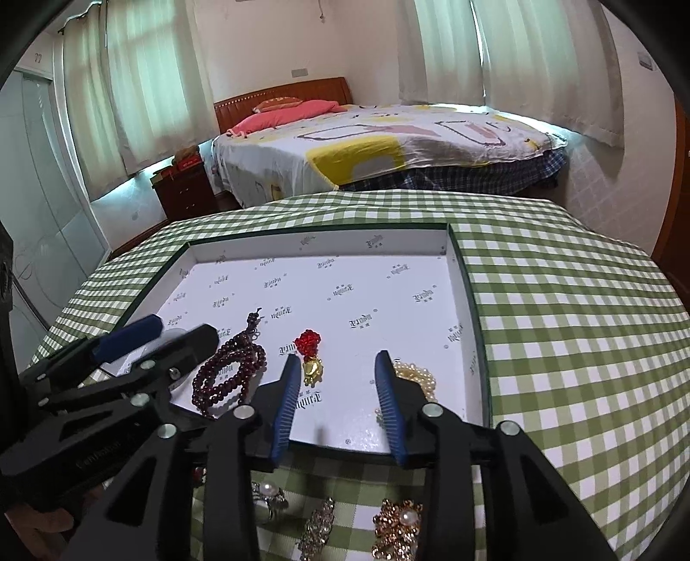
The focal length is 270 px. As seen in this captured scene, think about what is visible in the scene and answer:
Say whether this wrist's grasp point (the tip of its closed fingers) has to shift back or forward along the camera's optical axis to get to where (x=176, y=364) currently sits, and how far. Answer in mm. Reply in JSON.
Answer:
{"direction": "back", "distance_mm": 28}

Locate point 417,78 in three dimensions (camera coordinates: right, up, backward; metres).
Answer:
(0.593, 1.585, -1.365)

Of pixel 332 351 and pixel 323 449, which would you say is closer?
pixel 323 449

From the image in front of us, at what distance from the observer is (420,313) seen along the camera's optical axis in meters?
0.206

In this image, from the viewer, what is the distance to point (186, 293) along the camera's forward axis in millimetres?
287

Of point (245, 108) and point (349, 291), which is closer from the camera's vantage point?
point (349, 291)

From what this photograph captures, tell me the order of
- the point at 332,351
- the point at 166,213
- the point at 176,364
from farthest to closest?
the point at 166,213 → the point at 332,351 → the point at 176,364

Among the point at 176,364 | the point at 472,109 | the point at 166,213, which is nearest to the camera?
the point at 176,364

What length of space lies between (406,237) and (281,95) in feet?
8.417

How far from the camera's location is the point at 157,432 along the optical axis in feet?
0.197

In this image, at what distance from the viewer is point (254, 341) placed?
21.3cm

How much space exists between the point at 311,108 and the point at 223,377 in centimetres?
221.3

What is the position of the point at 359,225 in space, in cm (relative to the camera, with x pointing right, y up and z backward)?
(2.4, 7.2, -26.1)

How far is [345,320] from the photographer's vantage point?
0.704ft

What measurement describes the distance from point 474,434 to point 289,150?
594mm

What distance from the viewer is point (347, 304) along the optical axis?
22.8 centimetres

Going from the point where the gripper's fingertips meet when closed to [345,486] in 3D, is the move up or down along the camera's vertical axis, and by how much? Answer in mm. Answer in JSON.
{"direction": "down", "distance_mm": 71}

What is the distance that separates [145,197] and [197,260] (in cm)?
233.6

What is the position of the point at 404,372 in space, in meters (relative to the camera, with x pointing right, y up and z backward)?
(0.040, -0.044, -0.146)

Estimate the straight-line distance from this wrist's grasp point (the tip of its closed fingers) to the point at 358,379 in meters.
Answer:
0.050

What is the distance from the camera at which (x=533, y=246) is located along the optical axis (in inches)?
9.78

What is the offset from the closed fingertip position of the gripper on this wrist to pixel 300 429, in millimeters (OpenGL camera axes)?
(-24, -48, -23)

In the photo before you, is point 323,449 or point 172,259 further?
point 172,259

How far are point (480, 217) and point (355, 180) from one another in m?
0.293

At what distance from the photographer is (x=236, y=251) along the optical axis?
1.029 feet

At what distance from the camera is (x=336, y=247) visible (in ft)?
0.921

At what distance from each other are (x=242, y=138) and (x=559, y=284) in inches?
72.71
